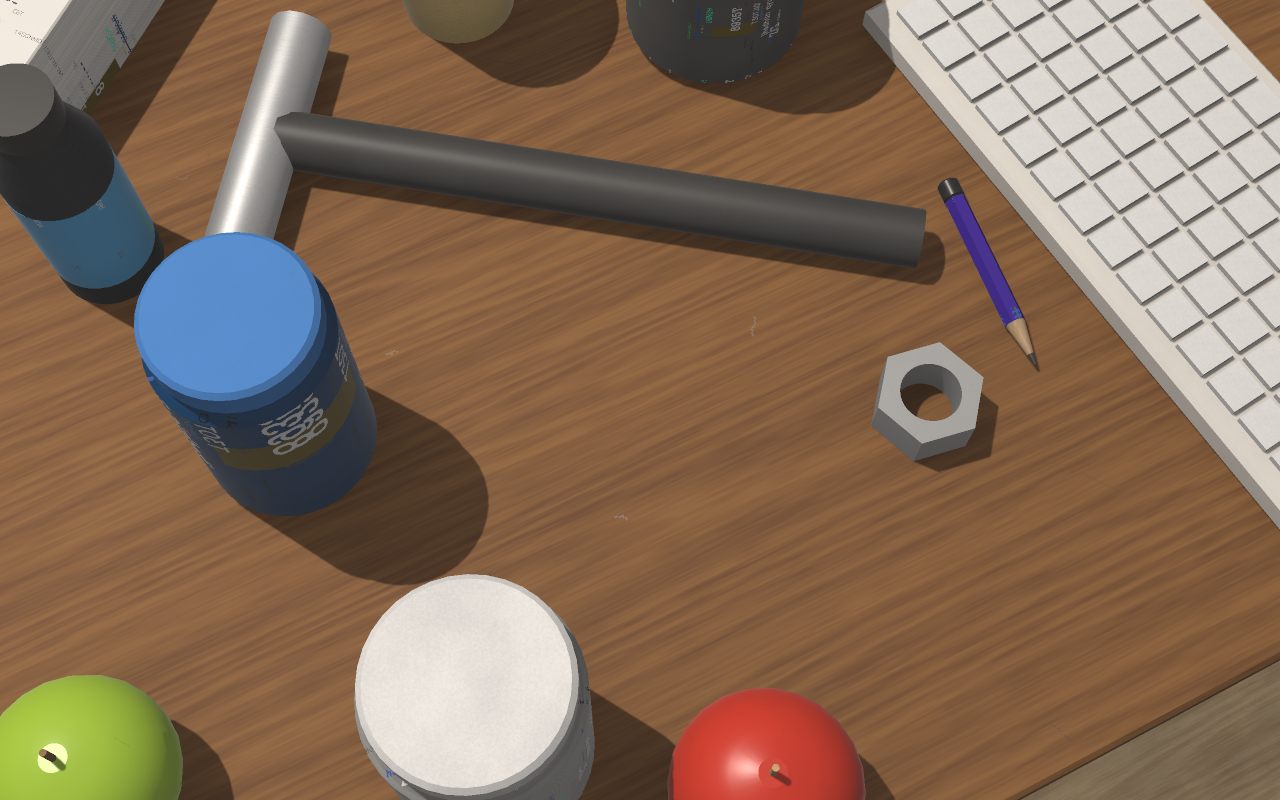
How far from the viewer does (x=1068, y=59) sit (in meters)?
0.709

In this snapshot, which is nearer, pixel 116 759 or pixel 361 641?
pixel 116 759

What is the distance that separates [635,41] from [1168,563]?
0.316 metres

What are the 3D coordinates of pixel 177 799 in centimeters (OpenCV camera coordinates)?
(-16.5, 14.3, 58.6)

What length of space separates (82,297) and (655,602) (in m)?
0.270

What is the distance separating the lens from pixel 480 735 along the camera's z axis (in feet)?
1.639

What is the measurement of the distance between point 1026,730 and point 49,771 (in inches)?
13.76

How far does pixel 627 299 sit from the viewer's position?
68.3 centimetres

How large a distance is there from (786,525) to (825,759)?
11.8cm

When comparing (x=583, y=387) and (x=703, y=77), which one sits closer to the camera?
(x=583, y=387)

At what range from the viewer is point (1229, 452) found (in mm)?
648

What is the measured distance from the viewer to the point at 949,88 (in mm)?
706

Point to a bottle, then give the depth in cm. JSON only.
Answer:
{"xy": [72, 191], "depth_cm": 60.2}

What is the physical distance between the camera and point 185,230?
69.4 cm

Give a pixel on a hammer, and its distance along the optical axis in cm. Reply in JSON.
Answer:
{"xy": [517, 172], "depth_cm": 67.7}

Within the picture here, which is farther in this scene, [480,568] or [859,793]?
[480,568]

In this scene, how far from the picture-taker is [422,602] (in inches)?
20.28

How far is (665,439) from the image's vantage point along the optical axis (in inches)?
25.98

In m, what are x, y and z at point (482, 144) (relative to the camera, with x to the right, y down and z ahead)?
(-0.066, -0.106, 0.683)
